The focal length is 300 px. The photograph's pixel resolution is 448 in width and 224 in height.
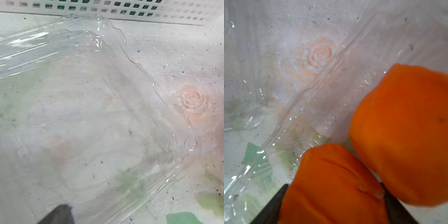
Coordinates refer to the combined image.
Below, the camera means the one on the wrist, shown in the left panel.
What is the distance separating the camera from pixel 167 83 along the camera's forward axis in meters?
0.331

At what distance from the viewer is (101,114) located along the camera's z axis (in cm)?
29.8

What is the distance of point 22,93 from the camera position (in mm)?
296

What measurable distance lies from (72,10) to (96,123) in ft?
0.401

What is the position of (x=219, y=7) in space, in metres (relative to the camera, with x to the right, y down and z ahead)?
(0.127, -0.120, 0.352)

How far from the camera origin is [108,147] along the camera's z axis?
283 mm

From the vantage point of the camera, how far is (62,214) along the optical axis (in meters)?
0.108

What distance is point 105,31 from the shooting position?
13.77 inches

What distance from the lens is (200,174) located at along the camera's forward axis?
0.282 m

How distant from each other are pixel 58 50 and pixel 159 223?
177 mm

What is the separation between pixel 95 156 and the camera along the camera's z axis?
278mm

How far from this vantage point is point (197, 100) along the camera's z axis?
0.325m

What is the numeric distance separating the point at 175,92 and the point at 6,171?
0.508 ft

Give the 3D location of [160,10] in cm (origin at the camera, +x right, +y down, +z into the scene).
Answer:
(5.3, -11.1, 35.3)

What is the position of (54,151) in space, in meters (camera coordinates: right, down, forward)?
(-0.039, 0.026, 0.274)
